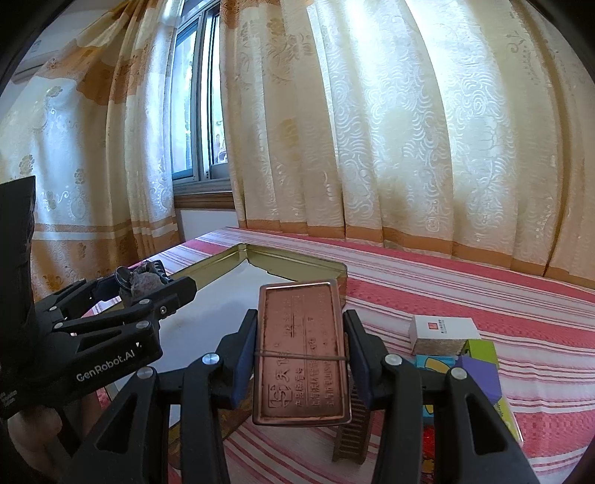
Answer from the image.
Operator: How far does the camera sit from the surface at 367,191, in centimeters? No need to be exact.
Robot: Approximately 44 cm.
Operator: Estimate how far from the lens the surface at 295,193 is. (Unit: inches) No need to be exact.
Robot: Approximately 21 in.
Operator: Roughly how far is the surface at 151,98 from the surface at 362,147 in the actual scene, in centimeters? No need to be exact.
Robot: Approximately 88 cm.
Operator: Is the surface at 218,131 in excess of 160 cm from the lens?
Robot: No.
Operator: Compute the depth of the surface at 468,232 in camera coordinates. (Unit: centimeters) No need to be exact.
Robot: Approximately 37 cm.
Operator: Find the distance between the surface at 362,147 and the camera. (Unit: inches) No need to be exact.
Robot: Approximately 16 in.
